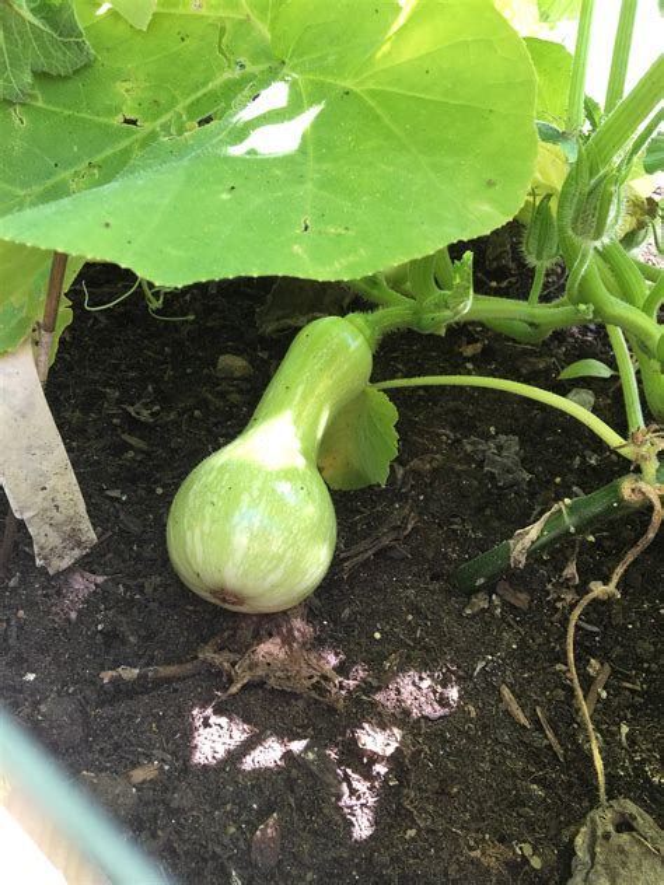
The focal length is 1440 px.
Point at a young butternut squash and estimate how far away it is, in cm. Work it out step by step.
Pixel: (271, 482)
Endpoints: (217, 602), (343, 319)
Apparent size = √((343 - 217)² + (602 - 319)²) = 310 px
Real size ≈ 17.3 cm
Distance = focal length × real size / apparent size = 1440 × 17.3 / 310 = 80.4 cm
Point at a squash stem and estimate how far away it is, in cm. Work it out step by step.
Pixel: (527, 392)
Endpoints: (376, 384), (633, 448)
Apparent size = √((633 - 376)² + (448 - 384)²) = 265 px
Real size ≈ 15.9 cm
Distance = focal length × real size / apparent size = 1440 × 15.9 / 265 = 86.4 cm
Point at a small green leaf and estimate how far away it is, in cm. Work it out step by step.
Pixel: (360, 443)
Endpoints: (339, 488), (381, 391)
Apparent size = √((381 - 339)² + (488 - 391)²) = 106 px
Real size ≈ 6.7 cm
Distance = focal length × real size / apparent size = 1440 × 6.7 / 106 = 91.0 cm
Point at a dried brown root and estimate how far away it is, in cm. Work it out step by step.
Pixel: (254, 660)
Endpoints: (100, 674), (324, 657)
Apparent size = √((324 - 100)² + (674 - 657)²) = 225 px
Real size ≈ 12.7 cm
Distance = focal length × real size / apparent size = 1440 × 12.7 / 225 = 81.3 cm
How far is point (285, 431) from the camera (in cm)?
83.5
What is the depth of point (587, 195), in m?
0.783
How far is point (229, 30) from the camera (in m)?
0.847
